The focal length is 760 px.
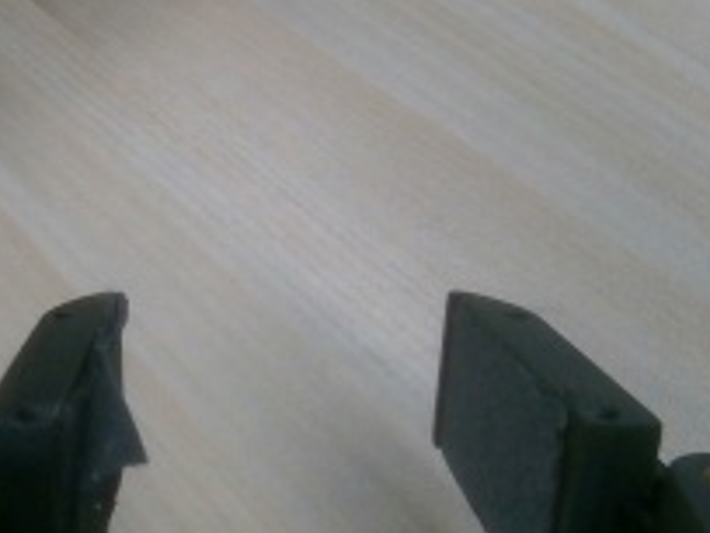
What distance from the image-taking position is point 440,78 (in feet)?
0.60

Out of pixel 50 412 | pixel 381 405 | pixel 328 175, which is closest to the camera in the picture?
pixel 50 412

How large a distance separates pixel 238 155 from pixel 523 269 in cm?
6.8

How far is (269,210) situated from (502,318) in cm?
8.3

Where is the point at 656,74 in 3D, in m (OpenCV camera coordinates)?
(0.063, -0.041, 0.179)

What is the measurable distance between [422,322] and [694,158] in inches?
2.56

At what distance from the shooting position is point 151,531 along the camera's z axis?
0.458 ft

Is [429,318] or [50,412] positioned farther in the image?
[429,318]

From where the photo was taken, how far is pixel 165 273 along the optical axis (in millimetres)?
163

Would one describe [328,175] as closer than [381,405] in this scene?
No

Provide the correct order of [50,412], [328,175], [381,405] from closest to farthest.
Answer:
1. [50,412]
2. [381,405]
3. [328,175]

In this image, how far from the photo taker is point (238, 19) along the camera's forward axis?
193 mm

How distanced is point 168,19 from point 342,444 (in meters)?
0.12

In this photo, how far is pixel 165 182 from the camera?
0.17m

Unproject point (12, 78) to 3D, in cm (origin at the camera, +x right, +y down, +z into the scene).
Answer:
(-9.1, -5.0, 19.0)

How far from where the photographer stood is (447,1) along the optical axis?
19.1 cm

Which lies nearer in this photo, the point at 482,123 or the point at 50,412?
the point at 50,412

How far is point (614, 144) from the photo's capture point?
172 mm

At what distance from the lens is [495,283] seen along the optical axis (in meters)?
0.16

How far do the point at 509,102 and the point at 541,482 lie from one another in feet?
0.38

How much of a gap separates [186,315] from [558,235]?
7.8 centimetres

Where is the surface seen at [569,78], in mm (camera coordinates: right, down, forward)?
(46, -41, 180)

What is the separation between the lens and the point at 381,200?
6.65 inches
